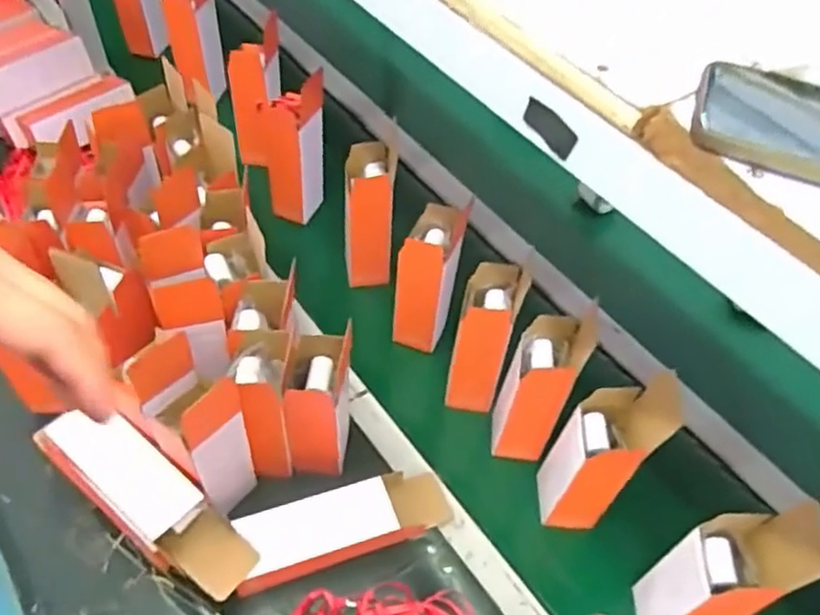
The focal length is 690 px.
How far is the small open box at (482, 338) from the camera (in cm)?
81.3
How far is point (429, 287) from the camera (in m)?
0.827
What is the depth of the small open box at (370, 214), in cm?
94.1
